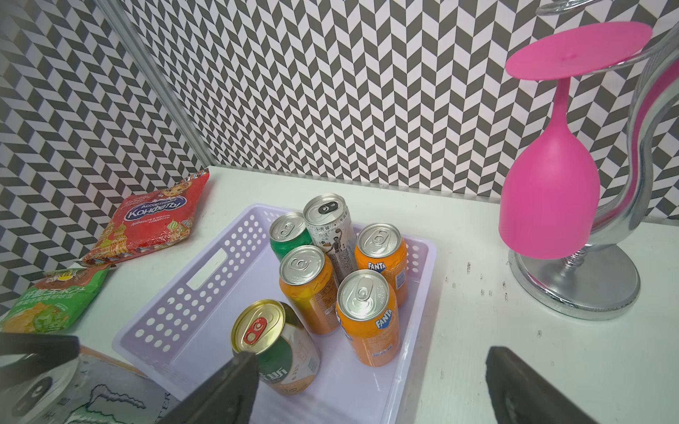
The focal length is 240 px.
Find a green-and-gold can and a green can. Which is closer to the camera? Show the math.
Green-and-gold can: at (270, 333), depth ≈ 23.0 cm
Green can: at (288, 233), depth ≈ 31.9 cm
Comparison: 23.0 < 31.9
Closer: green-and-gold can
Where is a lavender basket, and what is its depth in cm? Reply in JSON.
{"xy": [173, 340], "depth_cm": 34.1}
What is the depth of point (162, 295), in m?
0.328
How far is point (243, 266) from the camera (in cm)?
43.3
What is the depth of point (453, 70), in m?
0.386
